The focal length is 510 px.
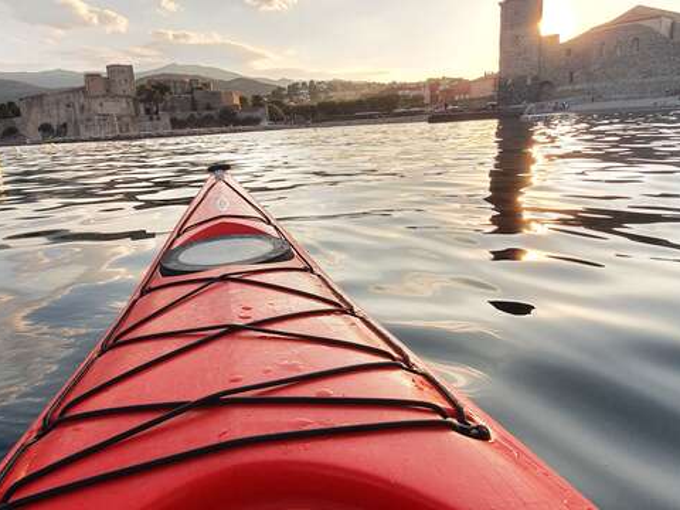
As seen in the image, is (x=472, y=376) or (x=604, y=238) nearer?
(x=472, y=376)

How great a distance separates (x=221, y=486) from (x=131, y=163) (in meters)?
21.3

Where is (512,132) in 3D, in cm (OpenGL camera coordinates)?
(860, 614, -2618)

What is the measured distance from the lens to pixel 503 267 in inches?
192

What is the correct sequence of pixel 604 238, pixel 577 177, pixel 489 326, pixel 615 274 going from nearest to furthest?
pixel 489 326, pixel 615 274, pixel 604 238, pixel 577 177

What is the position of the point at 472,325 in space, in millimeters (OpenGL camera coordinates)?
(928, -494, -3659)

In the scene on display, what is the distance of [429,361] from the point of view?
10.3 ft

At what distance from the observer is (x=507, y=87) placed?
55.6 meters

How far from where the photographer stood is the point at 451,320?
375 cm

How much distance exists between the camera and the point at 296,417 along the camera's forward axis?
1381 millimetres

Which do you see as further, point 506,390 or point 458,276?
point 458,276

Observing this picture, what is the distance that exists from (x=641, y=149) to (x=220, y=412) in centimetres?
1502

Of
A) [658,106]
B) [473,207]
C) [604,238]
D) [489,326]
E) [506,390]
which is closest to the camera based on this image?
[506,390]

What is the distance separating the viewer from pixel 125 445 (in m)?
1.34

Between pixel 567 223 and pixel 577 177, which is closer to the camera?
pixel 567 223

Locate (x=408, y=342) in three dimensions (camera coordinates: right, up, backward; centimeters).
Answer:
(45, -58, -343)

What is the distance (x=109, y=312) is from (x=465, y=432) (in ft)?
11.5

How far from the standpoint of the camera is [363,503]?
1.14 meters

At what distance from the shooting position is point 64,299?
14.5ft

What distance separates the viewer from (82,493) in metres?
1.19

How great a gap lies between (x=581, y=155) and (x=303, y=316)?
13.1 metres

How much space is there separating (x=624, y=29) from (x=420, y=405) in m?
59.7

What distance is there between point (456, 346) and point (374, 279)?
4.91ft
